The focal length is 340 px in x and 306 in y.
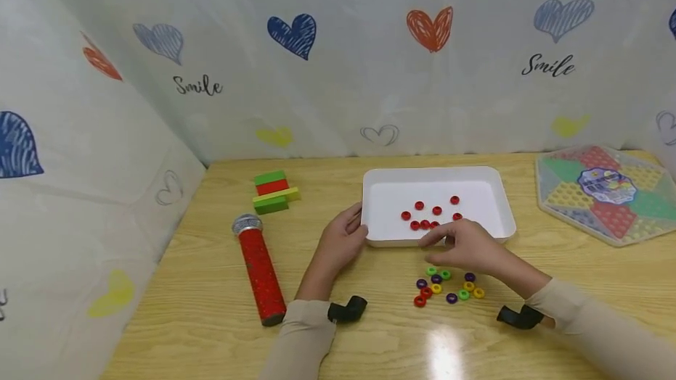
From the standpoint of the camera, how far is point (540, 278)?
0.396 m

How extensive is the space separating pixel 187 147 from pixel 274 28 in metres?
0.365

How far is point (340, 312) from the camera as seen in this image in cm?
50.3

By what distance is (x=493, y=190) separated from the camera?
618 millimetres

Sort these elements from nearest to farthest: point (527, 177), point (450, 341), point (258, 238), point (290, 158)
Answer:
point (450, 341) < point (258, 238) < point (527, 177) < point (290, 158)

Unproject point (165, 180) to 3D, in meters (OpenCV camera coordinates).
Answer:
(-0.311, -0.019, 0.671)

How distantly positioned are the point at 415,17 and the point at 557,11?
8.50 inches

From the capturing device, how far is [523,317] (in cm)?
42.7

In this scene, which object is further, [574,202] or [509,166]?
[509,166]

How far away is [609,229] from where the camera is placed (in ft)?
1.777

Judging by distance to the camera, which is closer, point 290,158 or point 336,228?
point 336,228

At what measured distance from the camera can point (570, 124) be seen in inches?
25.53

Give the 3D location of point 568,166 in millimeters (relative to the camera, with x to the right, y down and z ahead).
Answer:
(486, -56, 652)

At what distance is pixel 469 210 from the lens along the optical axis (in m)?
0.612

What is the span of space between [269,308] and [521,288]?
0.361 m

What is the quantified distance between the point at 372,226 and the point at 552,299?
33.4 cm

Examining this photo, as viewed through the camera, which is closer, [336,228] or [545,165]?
[336,228]

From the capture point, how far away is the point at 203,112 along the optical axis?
2.259ft

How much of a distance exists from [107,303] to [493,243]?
21.87 inches

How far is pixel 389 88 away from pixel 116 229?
1.634ft

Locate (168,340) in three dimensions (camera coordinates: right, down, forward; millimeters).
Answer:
(-250, 250, 541)

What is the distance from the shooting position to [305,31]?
1.721 ft

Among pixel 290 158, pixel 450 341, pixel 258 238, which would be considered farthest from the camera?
pixel 290 158
